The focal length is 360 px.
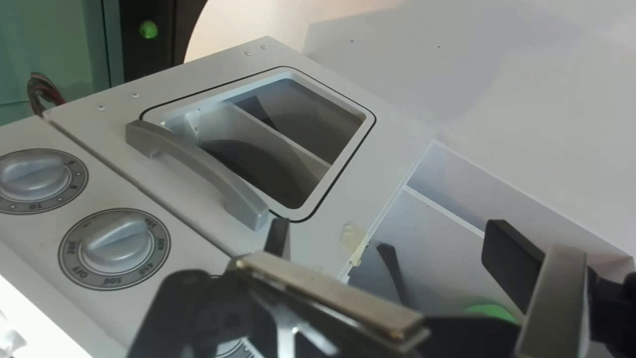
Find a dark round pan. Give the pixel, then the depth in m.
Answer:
(263,173), 0.335 m

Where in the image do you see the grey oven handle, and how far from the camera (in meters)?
[200, 166], 0.246 meters

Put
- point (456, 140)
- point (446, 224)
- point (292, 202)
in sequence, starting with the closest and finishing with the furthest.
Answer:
1. point (292, 202)
2. point (446, 224)
3. point (456, 140)

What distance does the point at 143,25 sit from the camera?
162.3 cm

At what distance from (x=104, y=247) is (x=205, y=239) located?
5.7cm

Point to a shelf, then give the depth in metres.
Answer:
(243, 126), 0.374 metres

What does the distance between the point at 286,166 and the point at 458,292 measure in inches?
8.80

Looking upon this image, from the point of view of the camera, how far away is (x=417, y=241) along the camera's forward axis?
0.379 m

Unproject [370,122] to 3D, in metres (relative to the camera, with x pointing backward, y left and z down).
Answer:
(-0.402, -0.056, -0.065)

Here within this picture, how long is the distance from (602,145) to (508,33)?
16.4cm

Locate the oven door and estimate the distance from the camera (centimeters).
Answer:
(370, 171), 33.9 centimeters

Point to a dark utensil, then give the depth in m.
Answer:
[395, 270], 0.410 m

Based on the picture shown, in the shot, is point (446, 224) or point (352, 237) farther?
point (446, 224)

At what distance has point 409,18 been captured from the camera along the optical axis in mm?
447

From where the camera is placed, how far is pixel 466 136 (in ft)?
1.576

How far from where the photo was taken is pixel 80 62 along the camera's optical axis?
4.792ft

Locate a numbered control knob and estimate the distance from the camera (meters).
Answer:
(117, 244), 0.215 meters

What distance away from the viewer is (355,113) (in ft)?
1.366

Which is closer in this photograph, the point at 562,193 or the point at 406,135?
the point at 406,135

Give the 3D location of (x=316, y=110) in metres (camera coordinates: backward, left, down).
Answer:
(-0.441, 0.003, -0.085)

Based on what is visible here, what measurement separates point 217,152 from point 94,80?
58.68 inches

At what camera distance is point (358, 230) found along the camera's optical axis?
0.282 meters

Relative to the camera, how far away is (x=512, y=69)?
1.367 ft
